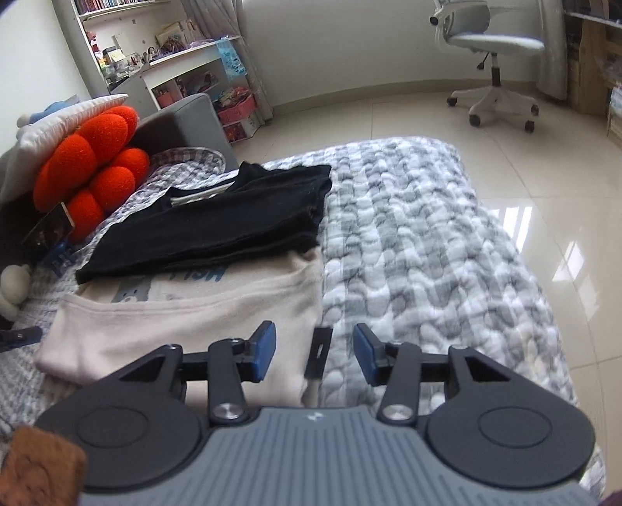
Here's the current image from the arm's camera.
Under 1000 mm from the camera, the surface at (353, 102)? no
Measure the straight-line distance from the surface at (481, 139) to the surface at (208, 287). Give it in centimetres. 131.3 cm
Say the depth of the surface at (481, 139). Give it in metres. 1.071 m
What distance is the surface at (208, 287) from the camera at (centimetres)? 26.3 cm
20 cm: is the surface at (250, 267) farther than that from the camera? yes
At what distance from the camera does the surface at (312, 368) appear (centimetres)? 16.8 cm
